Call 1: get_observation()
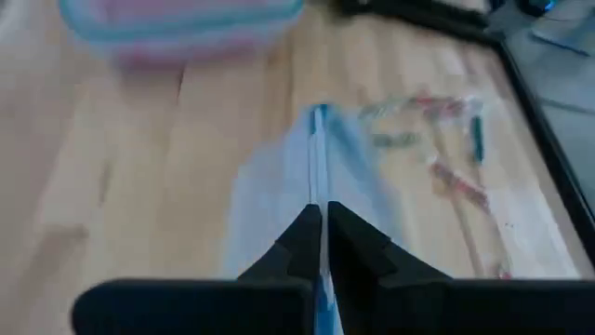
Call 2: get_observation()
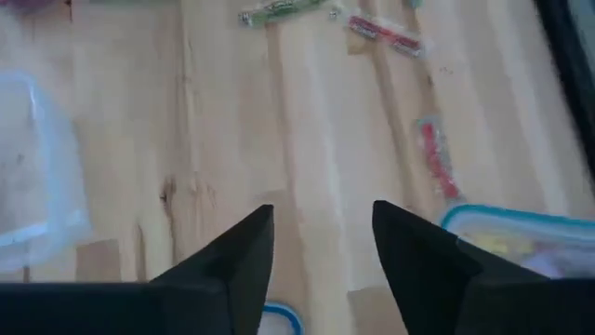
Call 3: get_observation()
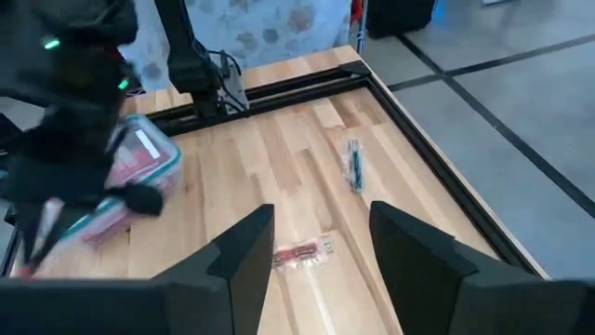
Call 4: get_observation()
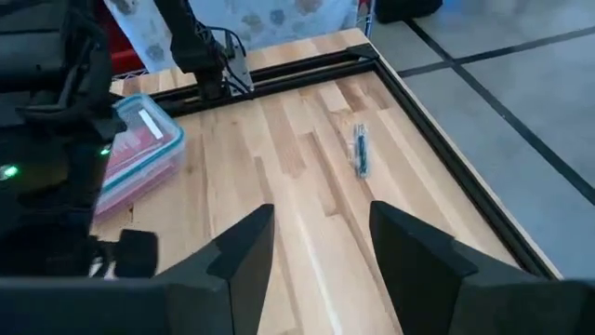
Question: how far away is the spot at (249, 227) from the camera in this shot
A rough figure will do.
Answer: 8 cm

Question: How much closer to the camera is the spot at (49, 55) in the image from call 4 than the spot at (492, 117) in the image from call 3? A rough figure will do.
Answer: 157 cm

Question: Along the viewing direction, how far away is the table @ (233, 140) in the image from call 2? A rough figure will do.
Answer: 32 cm

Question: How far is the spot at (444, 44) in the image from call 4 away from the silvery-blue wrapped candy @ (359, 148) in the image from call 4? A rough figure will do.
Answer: 206 cm

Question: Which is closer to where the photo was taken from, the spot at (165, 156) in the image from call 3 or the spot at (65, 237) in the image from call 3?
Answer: the spot at (65, 237) in the image from call 3

